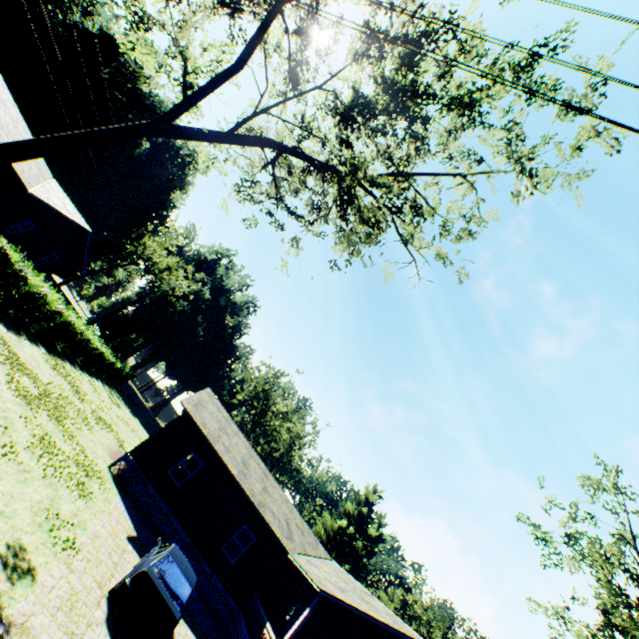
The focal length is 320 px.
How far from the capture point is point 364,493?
2347 inches

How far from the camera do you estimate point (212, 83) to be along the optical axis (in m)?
11.3

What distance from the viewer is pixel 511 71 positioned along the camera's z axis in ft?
27.6

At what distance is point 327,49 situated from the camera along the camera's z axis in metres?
12.6

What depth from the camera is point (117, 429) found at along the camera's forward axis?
2525 centimetres

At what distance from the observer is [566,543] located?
20.3 metres

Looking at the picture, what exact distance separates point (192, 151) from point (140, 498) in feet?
249

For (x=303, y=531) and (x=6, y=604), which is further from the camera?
(x=303, y=531)

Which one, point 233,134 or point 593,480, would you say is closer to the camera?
point 233,134

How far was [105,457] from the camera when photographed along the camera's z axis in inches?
672

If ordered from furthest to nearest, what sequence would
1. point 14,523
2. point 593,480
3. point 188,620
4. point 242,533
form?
1. point 242,533
2. point 593,480
3. point 188,620
4. point 14,523

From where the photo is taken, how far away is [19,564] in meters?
6.45

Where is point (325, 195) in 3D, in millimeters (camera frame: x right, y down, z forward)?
(340, -6505, 16719)

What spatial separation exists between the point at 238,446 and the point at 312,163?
17438 mm

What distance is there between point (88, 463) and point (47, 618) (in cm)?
923

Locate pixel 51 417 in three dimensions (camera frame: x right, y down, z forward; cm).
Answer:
(-1122, 411, 1337)

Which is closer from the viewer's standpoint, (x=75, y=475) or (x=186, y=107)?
(x=186, y=107)

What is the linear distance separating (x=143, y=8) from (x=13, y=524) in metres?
15.0

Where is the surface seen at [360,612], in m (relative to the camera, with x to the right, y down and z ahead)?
(1.77, 12.54, 13.67)

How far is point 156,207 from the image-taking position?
191ft

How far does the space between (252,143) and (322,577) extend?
2000 cm

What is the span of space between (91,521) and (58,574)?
3760mm

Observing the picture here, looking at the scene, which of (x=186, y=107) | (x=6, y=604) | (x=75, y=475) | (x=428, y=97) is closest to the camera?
(x=6, y=604)
